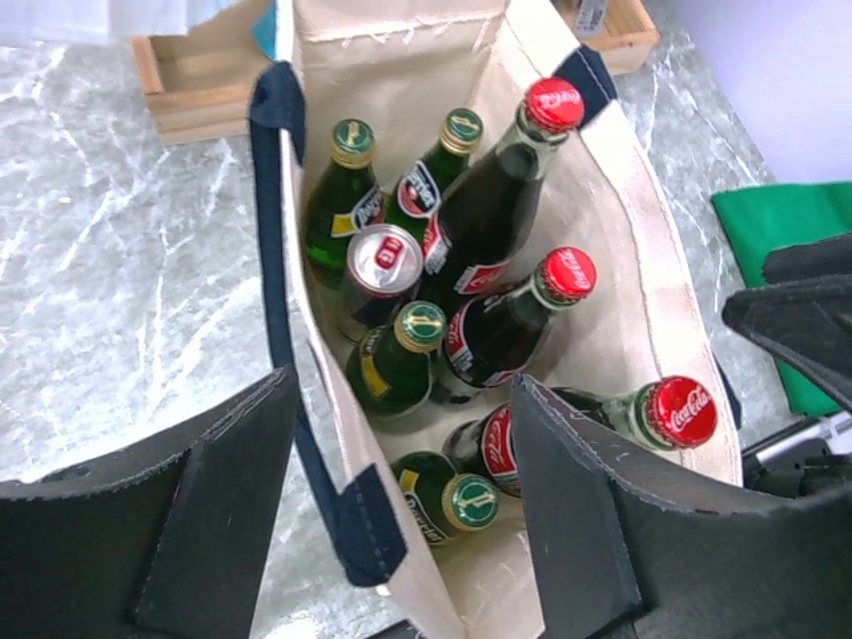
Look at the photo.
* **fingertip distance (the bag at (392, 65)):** 24.4 cm
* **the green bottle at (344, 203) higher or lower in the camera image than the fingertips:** higher
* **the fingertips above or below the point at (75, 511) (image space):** above
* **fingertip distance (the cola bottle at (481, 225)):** 17.6 cm
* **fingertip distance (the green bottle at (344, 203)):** 24.0 cm
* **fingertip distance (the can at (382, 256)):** 21.8 cm
